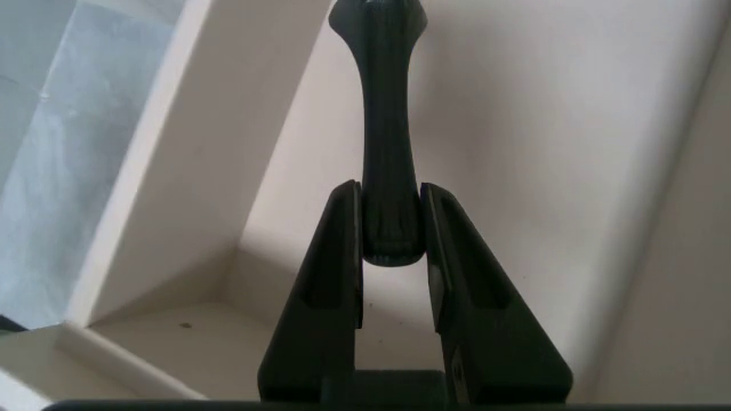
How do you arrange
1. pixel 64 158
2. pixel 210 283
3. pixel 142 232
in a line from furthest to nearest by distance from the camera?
pixel 64 158
pixel 210 283
pixel 142 232

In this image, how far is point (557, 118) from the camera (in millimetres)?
320

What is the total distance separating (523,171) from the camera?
0.324 meters

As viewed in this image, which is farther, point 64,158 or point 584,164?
point 64,158

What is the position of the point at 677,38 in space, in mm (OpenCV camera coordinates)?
(242, -131, 285)

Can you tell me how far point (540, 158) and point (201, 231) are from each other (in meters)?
0.292

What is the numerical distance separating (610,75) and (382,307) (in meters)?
0.279

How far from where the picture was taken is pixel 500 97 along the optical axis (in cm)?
33.4

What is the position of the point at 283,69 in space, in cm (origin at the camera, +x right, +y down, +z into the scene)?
(-7.3, -12.3, 33.1)

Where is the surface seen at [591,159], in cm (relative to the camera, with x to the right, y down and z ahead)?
(19.0, -4.0, 31.0)

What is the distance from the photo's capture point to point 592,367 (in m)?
0.290

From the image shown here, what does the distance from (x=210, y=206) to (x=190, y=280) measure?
6.4cm

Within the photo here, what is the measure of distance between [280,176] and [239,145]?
0.067m

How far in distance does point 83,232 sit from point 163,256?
683mm

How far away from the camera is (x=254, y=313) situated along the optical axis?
1.169 feet

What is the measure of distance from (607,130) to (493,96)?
0.317 ft

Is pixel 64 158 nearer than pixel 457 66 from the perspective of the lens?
No

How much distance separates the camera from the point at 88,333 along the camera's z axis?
217 mm

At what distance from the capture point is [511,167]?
327 millimetres

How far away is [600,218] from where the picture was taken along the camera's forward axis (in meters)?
0.305

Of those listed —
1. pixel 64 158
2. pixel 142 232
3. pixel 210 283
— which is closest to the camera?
pixel 142 232

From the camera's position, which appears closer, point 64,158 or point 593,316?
point 593,316

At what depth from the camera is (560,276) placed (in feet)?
1.017
